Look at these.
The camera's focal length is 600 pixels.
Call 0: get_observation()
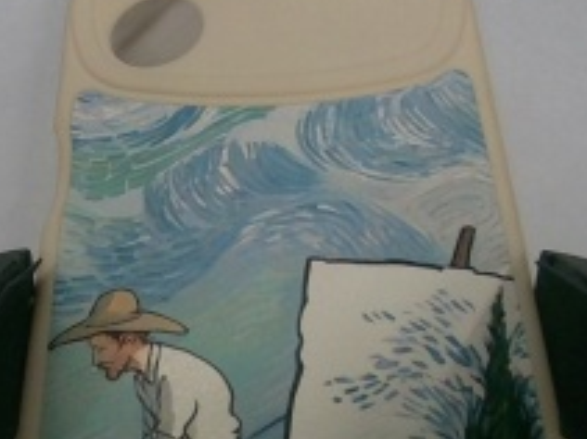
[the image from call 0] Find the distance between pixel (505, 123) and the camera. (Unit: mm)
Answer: 137
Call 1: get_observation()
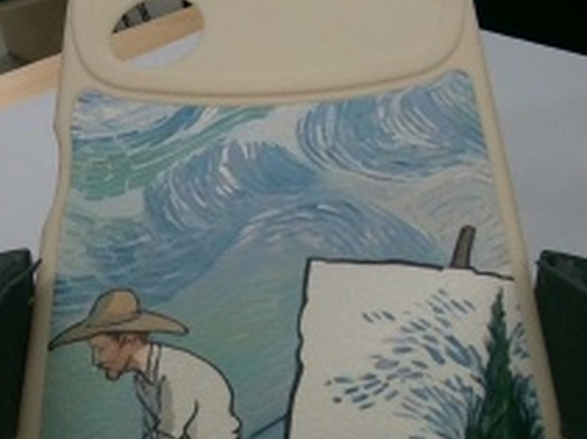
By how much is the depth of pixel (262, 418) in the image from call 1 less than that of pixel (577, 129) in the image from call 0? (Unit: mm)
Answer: 61
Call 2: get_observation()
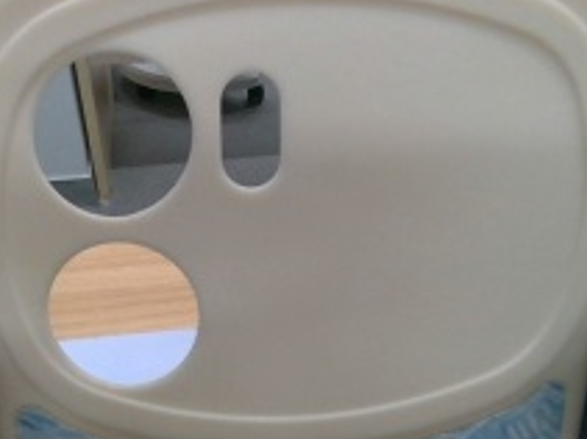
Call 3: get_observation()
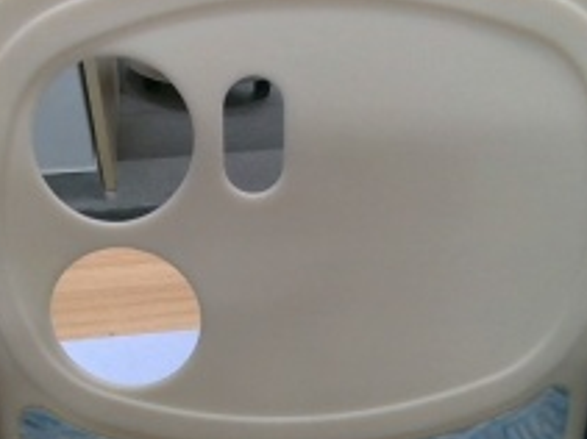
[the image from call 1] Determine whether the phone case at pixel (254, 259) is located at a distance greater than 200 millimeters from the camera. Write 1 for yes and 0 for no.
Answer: 0
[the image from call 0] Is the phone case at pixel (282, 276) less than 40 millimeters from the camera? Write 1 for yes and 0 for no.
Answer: 0
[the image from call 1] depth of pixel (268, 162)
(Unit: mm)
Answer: 95
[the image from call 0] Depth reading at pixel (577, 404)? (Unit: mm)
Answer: 84
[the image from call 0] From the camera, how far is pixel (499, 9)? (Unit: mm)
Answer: 151
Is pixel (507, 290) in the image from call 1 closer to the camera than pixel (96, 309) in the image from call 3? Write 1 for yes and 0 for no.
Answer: 1
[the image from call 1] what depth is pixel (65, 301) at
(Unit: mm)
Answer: 83
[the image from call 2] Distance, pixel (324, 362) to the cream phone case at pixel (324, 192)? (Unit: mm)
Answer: 21
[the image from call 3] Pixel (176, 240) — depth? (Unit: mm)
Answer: 71
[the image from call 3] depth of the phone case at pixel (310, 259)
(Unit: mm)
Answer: 75
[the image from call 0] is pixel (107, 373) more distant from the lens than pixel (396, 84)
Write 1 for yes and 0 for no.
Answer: 0
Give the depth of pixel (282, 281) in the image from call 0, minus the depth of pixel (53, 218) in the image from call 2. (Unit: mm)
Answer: 20
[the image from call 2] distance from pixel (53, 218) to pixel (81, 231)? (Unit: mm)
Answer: 3
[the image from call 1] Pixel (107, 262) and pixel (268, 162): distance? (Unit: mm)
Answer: 29
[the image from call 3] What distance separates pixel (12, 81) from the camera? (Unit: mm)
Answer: 64
